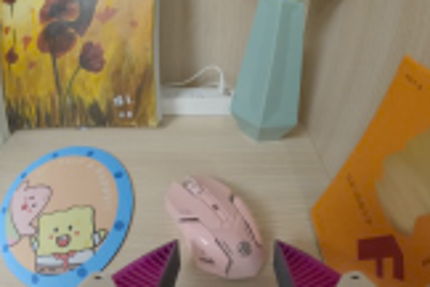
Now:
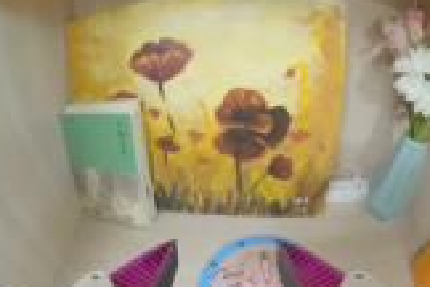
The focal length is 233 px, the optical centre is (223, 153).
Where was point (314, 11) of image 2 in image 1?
out of view
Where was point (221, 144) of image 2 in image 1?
[41, 43]
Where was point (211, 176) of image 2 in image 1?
[36, 80]
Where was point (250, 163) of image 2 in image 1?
[64, 57]
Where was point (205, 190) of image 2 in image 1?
[35, 97]
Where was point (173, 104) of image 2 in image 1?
[17, 18]
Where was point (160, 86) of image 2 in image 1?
[11, 6]
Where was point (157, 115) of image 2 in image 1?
[8, 31]
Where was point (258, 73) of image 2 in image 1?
out of view
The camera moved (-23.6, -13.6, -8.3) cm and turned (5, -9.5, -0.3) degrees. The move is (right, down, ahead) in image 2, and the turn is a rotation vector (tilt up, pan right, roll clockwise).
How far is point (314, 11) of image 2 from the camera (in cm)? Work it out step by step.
Match in image 1: out of view, so can't triangulate
Depth ≈ 27.7 cm
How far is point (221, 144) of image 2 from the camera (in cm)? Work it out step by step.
Match in image 1: (41, 43)
Lens distortion: too large to triangulate
Depth ≈ 38.6 cm
